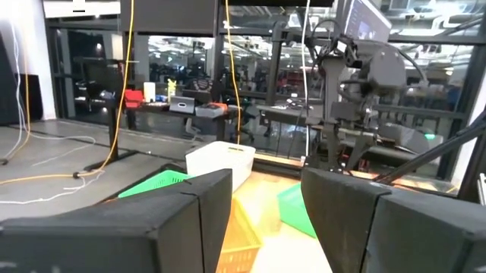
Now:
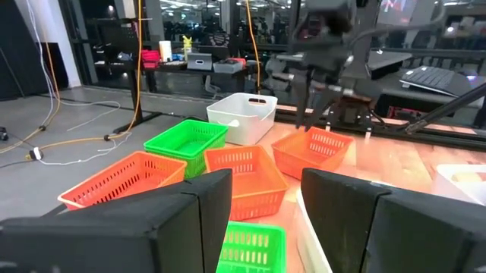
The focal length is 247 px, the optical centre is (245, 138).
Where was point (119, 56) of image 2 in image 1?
[102, 94]
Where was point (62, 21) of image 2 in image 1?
[47, 55]
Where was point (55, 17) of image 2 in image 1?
[40, 51]
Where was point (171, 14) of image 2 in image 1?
[158, 56]
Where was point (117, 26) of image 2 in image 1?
[103, 65]
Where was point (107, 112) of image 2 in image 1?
[80, 148]
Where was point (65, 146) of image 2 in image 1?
[27, 183]
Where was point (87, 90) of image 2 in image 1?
[62, 124]
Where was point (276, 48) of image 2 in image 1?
[256, 96]
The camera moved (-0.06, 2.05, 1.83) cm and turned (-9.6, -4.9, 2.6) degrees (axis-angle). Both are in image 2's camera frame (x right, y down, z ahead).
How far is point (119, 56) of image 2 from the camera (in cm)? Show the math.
Match in image 1: (102, 94)
Lens distortion: small
Without the rotation = (102, 94) rotated by (9.6, 4.9, -2.6) degrees = (121, 59)
Disparity in y = 59 - 56 = 3 px, too small to triangulate
Estimated depth: about 206.8 cm
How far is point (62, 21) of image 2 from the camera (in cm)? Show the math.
Match in image 1: (47, 55)
Lens distortion: small
Without the rotation = (47, 55) rotated by (9.6, 4.9, -2.6) degrees = (63, 22)
Disparity in x = 63 - 62 = 1 px, too small to triangulate
Estimated depth: about 349.1 cm
